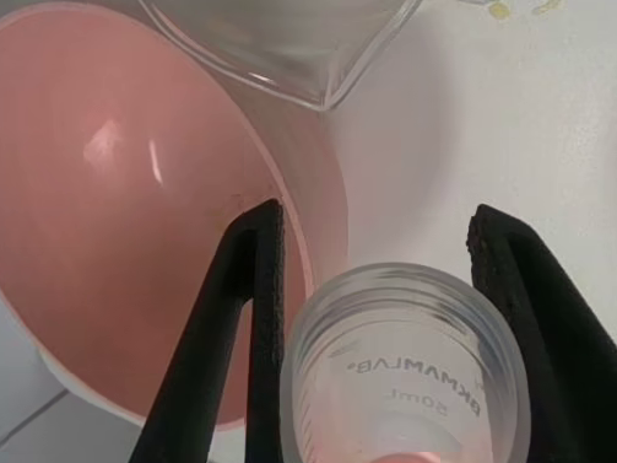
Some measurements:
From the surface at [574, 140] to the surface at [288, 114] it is 4 inches.
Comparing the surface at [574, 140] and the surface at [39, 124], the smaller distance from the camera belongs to the surface at [574, 140].
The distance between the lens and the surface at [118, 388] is 12 inches.
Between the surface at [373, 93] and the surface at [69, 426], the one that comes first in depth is the surface at [373, 93].
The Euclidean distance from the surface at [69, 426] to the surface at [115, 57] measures 11 inches.
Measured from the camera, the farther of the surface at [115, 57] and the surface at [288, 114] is the surface at [115, 57].
